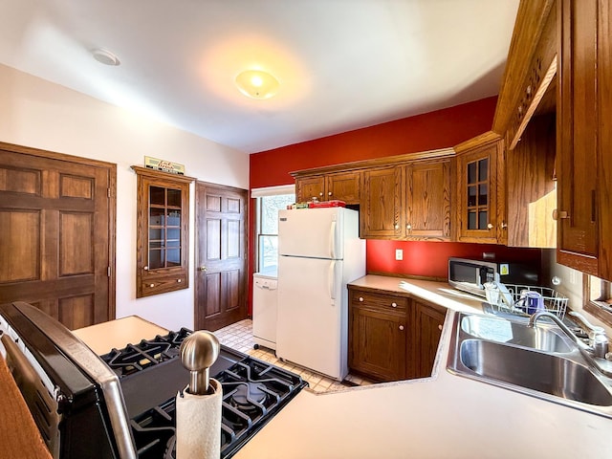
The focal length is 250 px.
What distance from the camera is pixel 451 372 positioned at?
3.37ft

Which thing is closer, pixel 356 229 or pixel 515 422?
pixel 515 422

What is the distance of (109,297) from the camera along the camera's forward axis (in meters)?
2.49

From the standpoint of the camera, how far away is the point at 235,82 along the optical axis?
2.06 m

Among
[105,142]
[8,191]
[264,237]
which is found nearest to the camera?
[8,191]

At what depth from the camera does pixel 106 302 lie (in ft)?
8.13

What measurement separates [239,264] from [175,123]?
208 centimetres

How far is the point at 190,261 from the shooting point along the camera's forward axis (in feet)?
10.7

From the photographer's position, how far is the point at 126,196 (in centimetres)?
263

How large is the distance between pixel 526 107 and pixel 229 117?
250 centimetres

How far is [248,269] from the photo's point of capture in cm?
408

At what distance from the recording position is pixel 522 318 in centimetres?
158

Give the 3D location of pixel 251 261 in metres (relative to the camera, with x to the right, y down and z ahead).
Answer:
(-0.88, 0.51, 4.08)

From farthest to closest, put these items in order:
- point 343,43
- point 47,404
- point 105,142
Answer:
point 105,142, point 343,43, point 47,404

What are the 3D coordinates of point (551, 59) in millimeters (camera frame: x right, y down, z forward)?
(833, -577, 866)

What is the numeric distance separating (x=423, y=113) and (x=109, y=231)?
339 centimetres

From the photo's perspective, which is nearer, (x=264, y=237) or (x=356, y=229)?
(x=356, y=229)

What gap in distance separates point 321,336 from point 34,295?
2447 mm

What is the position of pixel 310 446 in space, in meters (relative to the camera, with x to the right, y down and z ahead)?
(0.01, 0.53, 0.63)

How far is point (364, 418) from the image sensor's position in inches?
29.5

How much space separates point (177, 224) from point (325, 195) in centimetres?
183

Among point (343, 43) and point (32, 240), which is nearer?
point (343, 43)

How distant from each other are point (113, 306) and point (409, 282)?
297 cm
